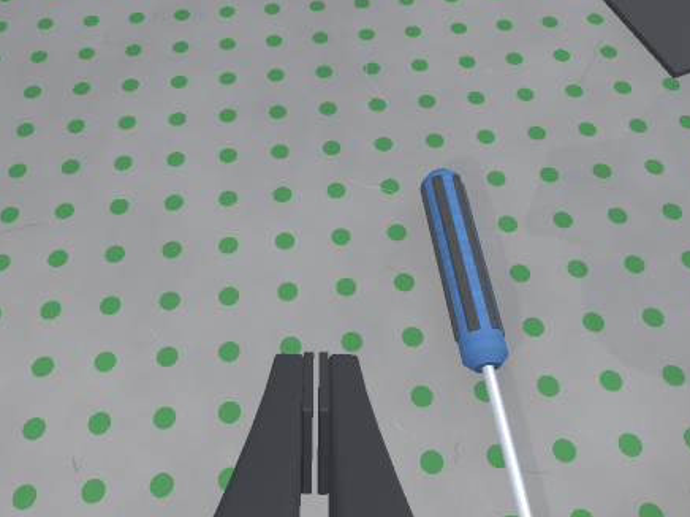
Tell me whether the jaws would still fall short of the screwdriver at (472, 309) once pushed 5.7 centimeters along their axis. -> Yes.
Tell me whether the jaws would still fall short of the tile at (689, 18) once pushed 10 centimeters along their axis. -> Yes.
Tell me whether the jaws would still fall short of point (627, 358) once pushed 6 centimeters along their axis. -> Yes.
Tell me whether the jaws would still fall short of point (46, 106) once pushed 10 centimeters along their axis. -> Yes.
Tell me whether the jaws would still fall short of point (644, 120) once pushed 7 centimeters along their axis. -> Yes.
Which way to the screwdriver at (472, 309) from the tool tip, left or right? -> For the screwdriver at (472, 309), it's right.
